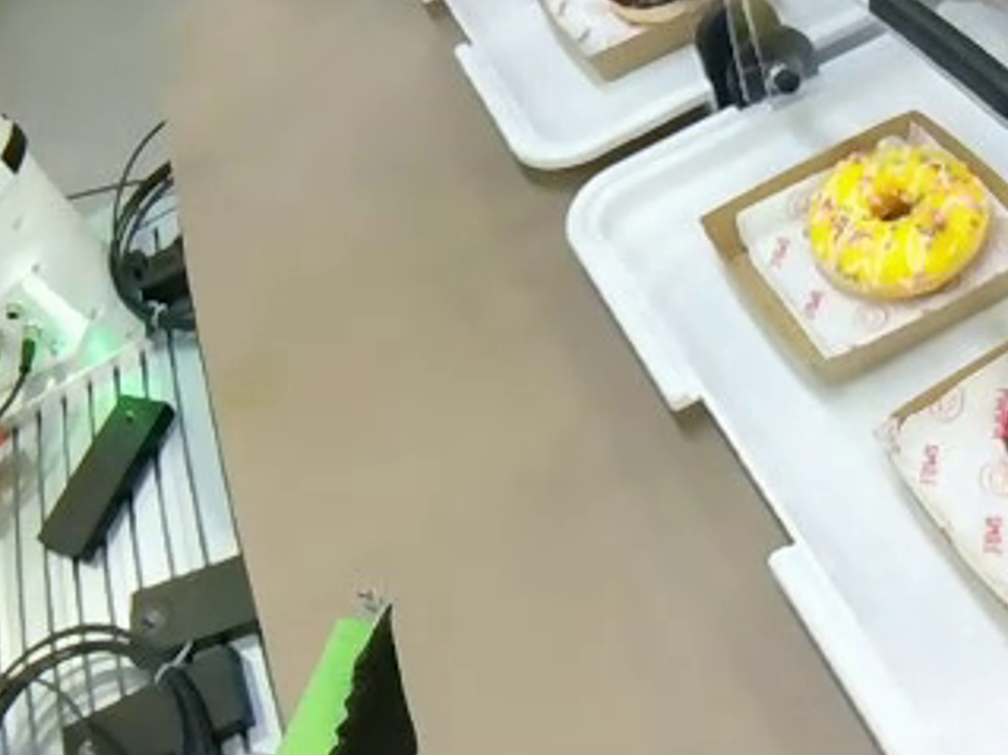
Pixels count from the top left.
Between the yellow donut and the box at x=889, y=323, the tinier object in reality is the yellow donut.
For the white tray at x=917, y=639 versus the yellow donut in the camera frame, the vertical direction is down.
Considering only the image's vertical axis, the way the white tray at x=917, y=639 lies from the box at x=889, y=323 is down.
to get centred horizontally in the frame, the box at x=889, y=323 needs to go left.
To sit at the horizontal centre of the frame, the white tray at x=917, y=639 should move left.
